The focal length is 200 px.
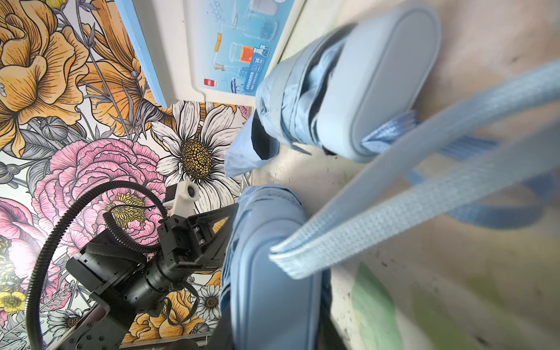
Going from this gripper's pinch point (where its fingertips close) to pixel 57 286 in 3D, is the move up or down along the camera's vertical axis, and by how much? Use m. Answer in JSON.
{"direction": "down", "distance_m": 0.197}

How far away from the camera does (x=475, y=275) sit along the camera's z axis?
0.065 m

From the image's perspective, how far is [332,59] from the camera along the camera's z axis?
0.095 m

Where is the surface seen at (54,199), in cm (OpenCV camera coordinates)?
(-53.3, 3.7, 47.4)

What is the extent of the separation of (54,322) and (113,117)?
52.4cm

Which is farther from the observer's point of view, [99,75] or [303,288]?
[99,75]

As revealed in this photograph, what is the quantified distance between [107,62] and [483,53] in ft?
2.095

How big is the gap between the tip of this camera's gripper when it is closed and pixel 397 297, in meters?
0.057

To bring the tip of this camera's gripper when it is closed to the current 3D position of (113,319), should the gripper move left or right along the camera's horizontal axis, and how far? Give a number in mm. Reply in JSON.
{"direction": "left", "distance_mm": 216}

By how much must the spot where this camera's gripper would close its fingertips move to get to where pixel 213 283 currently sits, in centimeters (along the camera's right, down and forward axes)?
(-19.7, 24.6, 52.9)

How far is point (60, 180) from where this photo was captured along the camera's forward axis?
470 millimetres

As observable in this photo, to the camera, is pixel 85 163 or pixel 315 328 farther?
pixel 85 163

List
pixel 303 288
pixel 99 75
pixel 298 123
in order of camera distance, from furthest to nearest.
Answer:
pixel 99 75
pixel 298 123
pixel 303 288

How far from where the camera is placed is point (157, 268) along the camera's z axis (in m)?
0.275

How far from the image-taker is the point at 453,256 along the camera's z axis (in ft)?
0.235

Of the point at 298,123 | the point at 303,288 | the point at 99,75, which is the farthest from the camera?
the point at 99,75

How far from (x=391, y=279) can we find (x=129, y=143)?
0.604 m

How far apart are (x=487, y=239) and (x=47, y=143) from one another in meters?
0.715

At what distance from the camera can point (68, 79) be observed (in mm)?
439

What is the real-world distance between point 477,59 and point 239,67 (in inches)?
10.78

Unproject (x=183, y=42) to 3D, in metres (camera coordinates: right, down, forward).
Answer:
(-0.110, -0.159, 0.237)

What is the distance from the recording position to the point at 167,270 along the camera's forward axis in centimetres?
27.0

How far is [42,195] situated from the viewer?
0.466 meters

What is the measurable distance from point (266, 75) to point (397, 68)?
0.872 feet

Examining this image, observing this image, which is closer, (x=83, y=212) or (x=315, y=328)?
(x=315, y=328)

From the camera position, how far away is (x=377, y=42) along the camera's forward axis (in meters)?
0.068

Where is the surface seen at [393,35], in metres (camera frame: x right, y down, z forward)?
(0.040, -0.047, 0.066)
